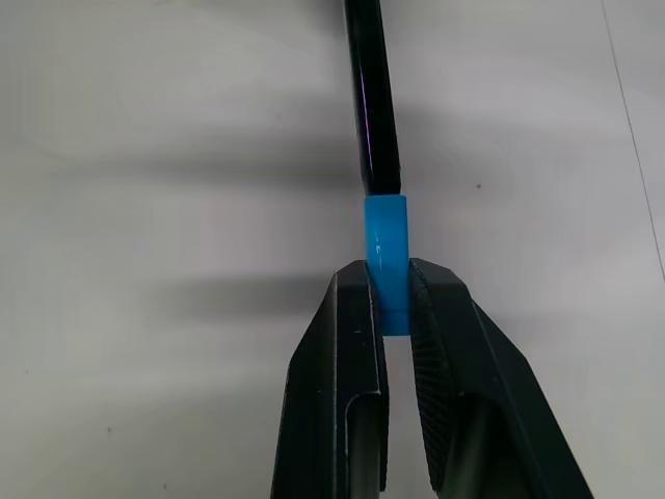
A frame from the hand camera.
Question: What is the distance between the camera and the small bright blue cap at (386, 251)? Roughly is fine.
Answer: 9 cm.

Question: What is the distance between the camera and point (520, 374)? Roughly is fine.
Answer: 6 cm.

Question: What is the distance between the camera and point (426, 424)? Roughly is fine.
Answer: 7 cm.

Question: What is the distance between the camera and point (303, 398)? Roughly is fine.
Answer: 6 cm.

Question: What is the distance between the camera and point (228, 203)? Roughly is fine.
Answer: 15 cm.

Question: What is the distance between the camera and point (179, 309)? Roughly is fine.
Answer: 13 cm.

